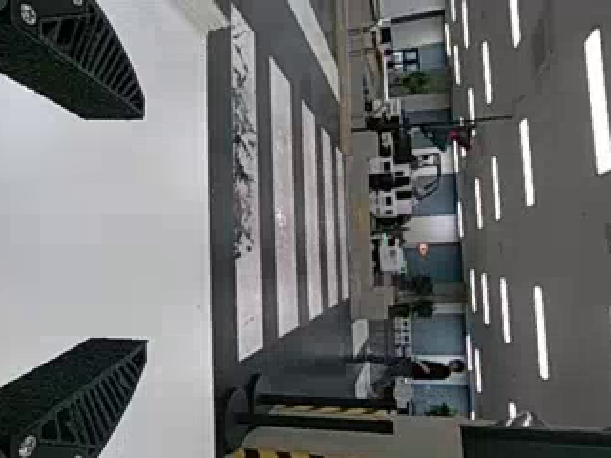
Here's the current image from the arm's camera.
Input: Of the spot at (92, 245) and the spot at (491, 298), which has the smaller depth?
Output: spot at (92, 245)
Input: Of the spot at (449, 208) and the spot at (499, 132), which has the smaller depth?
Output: spot at (499, 132)
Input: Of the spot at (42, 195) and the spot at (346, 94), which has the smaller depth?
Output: spot at (42, 195)
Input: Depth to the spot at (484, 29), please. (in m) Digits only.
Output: 8.42
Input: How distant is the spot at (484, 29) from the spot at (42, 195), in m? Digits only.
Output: 9.80
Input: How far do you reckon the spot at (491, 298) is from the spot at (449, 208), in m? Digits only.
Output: 4.39
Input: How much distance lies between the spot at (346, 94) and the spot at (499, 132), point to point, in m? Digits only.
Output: 3.18
